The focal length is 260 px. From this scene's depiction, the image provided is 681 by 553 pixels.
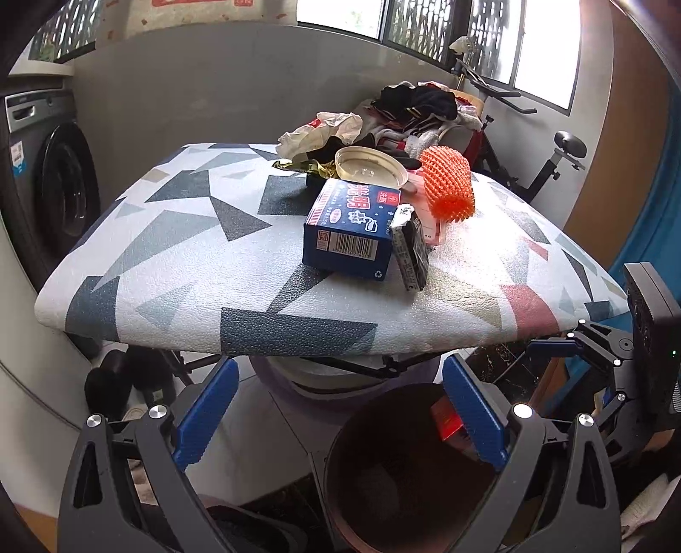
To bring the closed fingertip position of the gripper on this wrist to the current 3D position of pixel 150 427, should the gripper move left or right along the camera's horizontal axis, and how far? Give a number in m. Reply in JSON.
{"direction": "left", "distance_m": 0.058}

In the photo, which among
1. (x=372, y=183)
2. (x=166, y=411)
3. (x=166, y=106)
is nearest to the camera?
(x=166, y=411)

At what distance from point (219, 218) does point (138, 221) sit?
0.12m

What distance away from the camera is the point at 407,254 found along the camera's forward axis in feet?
0.66

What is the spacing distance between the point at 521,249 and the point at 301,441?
0.60 metres

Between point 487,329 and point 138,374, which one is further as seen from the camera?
point 138,374

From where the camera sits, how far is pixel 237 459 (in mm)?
471

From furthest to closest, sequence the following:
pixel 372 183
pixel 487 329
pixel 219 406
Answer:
pixel 372 183
pixel 487 329
pixel 219 406

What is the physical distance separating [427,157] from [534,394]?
0.86 meters

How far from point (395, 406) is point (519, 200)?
24.48 inches

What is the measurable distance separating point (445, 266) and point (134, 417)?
747 millimetres

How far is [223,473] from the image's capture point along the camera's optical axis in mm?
438

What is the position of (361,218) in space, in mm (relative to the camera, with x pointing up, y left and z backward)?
(57, -20, -223)

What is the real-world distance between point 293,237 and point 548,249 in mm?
434

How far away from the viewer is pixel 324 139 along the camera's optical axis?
11.82 inches

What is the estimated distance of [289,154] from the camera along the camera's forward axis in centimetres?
31.0

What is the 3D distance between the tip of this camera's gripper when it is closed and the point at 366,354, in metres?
0.06

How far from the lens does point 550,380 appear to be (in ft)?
2.29

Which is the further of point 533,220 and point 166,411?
point 533,220

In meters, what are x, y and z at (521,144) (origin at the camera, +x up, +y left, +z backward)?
(0.879, -1.159, -1.190)

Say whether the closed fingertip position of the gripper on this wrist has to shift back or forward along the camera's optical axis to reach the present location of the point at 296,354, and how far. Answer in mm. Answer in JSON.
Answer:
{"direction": "forward", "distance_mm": 49}

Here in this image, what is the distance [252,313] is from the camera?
0.19 m

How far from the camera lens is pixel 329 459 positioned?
0.795ft

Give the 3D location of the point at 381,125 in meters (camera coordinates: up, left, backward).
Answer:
(0.772, -0.208, -1.109)

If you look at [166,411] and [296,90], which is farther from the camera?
[296,90]

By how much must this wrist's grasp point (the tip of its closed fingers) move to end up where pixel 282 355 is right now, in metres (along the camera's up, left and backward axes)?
(-0.017, 0.039, -0.047)

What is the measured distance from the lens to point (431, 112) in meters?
0.93
